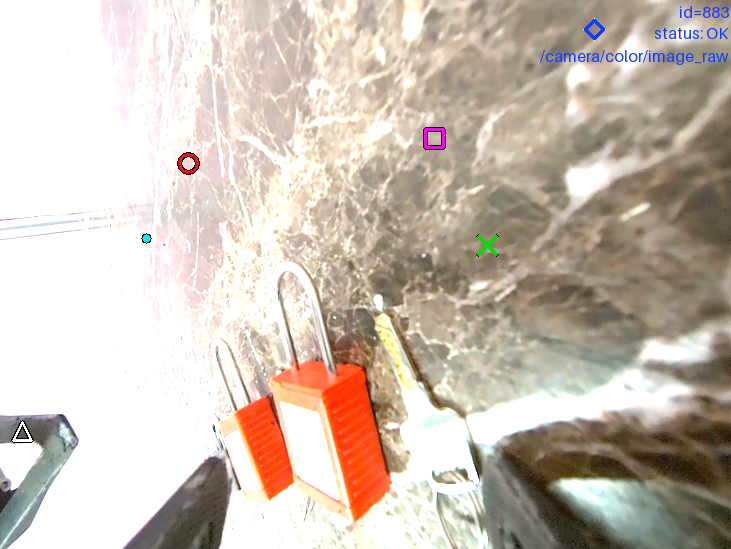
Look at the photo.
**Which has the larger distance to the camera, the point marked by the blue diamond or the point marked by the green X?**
The point marked by the green X

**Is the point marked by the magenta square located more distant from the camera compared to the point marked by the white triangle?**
No

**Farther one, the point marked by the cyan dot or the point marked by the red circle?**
The point marked by the cyan dot

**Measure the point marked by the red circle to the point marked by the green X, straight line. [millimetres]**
195mm

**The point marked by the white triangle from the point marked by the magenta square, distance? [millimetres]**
199mm

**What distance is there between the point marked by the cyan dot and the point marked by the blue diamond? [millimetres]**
360mm

